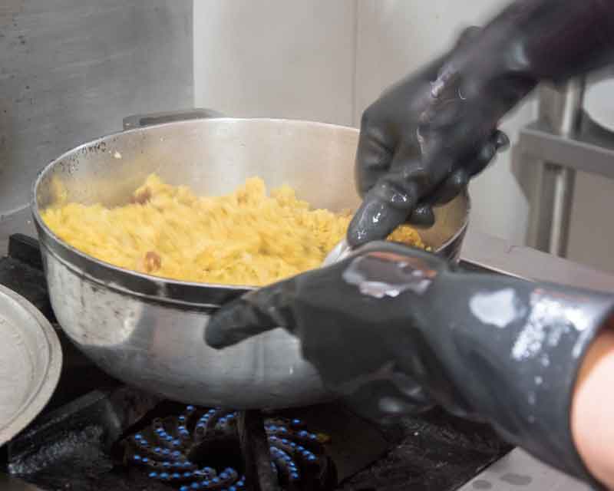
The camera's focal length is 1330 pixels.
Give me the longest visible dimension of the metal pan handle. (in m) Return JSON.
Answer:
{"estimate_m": 0.11}
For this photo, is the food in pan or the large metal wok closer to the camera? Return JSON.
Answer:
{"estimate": "large metal wok"}
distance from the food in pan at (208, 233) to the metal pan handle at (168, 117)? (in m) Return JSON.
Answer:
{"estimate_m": 0.20}
